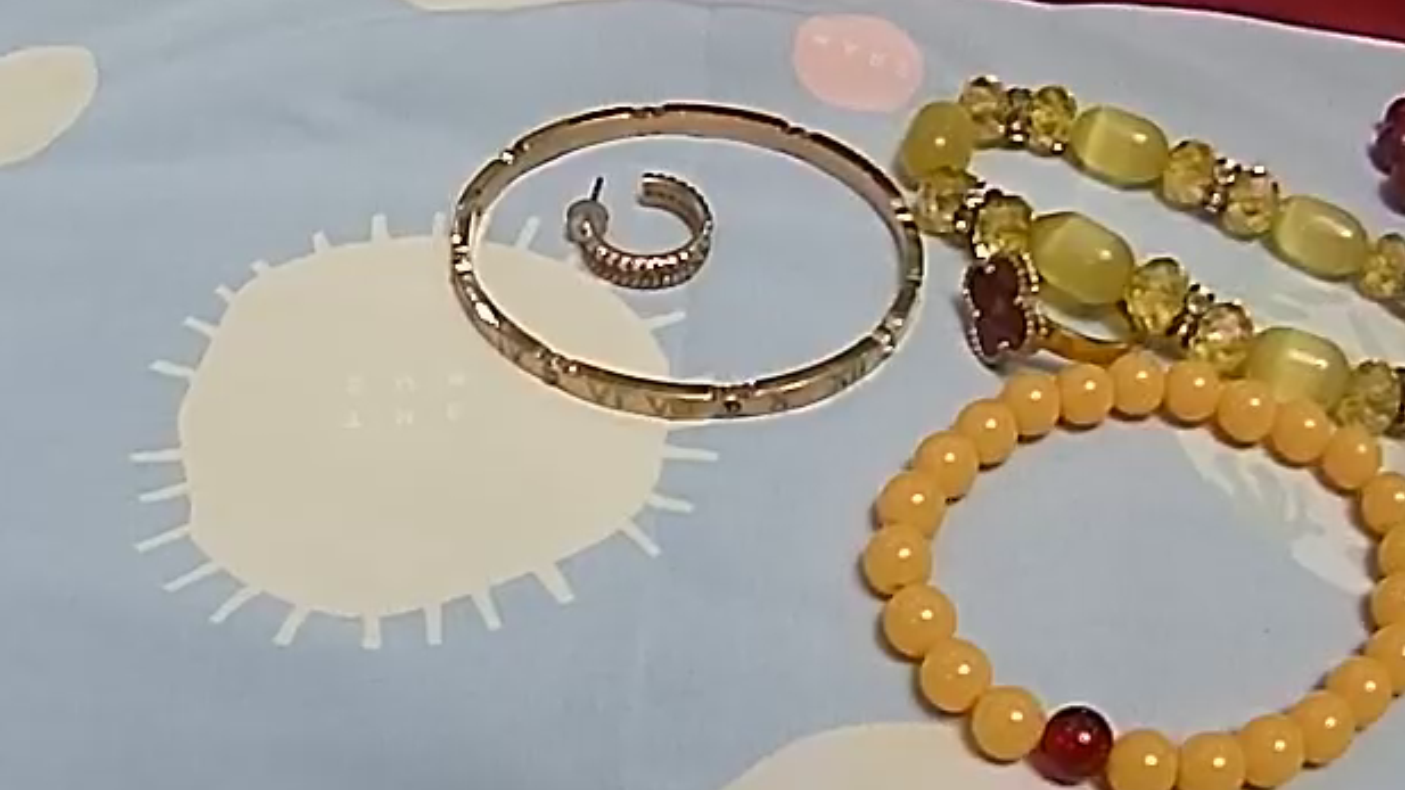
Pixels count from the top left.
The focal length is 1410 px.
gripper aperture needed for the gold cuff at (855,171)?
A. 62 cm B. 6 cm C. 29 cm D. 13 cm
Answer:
B.
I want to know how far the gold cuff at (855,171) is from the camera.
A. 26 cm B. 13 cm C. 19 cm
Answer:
C.
